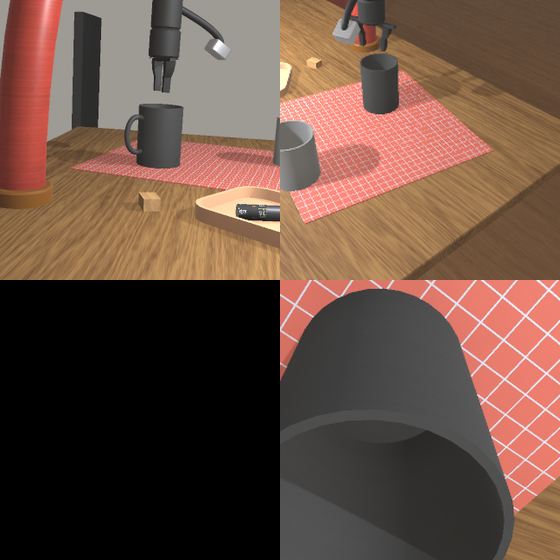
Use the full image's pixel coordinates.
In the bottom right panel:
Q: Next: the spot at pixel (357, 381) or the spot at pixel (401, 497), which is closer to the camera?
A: spot at pixel (357, 381)
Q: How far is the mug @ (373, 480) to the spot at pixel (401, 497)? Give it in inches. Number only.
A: 0.8
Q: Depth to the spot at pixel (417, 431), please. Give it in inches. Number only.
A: 9.7
